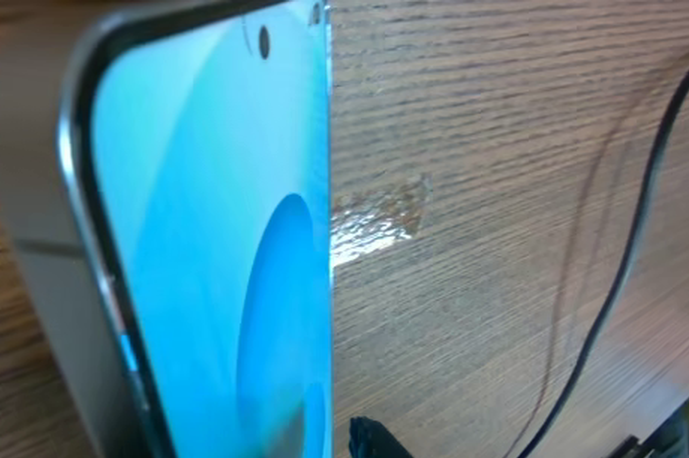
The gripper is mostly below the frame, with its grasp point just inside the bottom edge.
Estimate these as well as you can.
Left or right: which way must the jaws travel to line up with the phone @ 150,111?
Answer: Left
